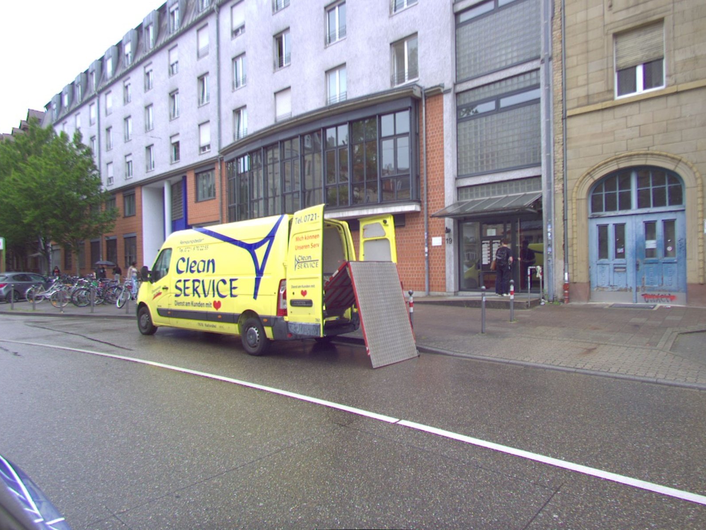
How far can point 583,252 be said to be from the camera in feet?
40.7

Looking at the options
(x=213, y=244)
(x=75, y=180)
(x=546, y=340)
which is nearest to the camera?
(x=546, y=340)

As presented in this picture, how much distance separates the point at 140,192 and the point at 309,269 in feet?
97.8

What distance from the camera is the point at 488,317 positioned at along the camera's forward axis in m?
10.7

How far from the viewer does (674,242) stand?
11238 millimetres

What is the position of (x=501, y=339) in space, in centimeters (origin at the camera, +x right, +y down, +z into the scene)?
(280, 137, 820)

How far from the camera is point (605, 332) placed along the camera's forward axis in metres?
8.49

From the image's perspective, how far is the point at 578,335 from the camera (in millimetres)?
8241

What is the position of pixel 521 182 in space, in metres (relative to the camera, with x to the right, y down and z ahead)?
(5.44, -2.58, 14.01)

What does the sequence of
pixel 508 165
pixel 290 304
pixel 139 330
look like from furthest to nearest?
1. pixel 508 165
2. pixel 139 330
3. pixel 290 304

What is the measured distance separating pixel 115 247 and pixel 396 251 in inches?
1314

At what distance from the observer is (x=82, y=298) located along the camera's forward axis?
17500mm

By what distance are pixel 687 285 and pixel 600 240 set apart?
235 cm

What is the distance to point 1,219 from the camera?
33209 mm

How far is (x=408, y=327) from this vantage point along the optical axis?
7474 millimetres

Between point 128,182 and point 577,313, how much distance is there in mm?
32862

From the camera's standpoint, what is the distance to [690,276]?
1073 cm

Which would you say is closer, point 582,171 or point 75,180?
point 582,171

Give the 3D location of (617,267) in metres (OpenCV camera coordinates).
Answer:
(7.44, 0.08, 12.10)

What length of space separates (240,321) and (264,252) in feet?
4.67

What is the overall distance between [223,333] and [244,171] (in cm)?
1541

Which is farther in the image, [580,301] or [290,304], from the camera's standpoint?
[580,301]

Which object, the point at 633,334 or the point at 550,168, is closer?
the point at 633,334
